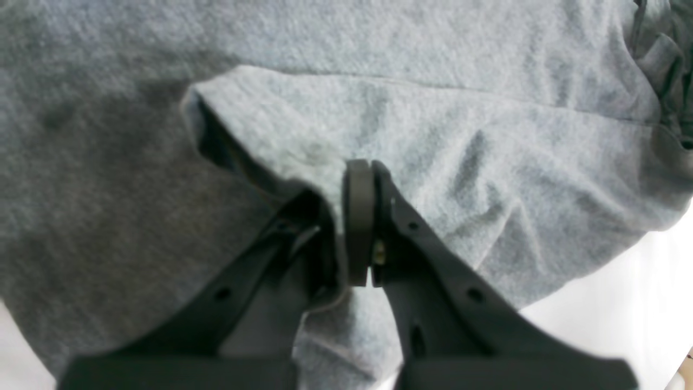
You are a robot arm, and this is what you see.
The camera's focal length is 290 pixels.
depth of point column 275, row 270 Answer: Its depth is about 73 millimetres.
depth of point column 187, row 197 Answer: Its depth is about 115 millimetres.
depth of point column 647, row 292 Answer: Its depth is about 237 millimetres.
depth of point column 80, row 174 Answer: Its depth is about 103 millimetres.
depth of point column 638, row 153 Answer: Its depth is about 222 millimetres.
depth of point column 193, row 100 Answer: Its depth is about 107 millimetres.
